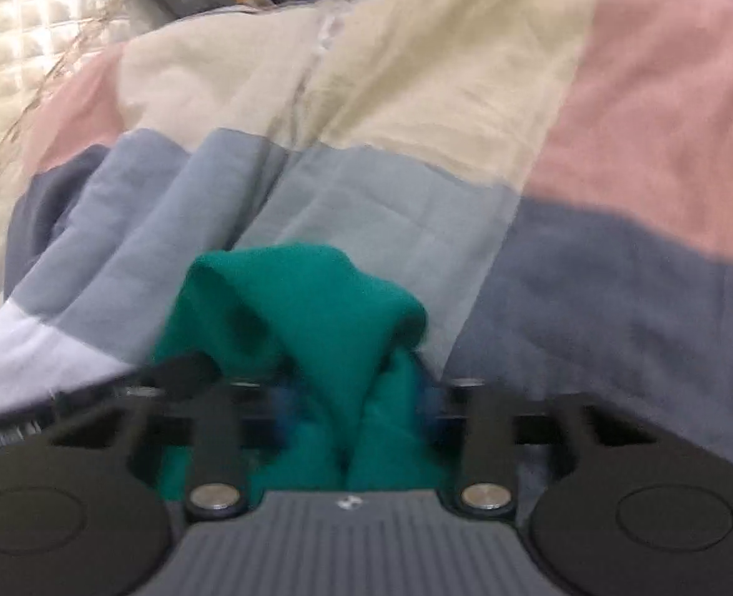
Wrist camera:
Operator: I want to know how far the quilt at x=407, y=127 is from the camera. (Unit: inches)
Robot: 10.7 in.
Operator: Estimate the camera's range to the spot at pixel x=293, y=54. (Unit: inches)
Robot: 13.3 in.
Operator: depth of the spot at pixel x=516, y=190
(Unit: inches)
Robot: 8.4 in.
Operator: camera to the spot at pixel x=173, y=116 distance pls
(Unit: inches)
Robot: 13.4 in.
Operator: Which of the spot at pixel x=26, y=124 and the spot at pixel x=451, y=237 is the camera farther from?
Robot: The spot at pixel x=26, y=124.
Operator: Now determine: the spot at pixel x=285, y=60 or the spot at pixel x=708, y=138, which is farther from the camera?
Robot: The spot at pixel x=285, y=60.
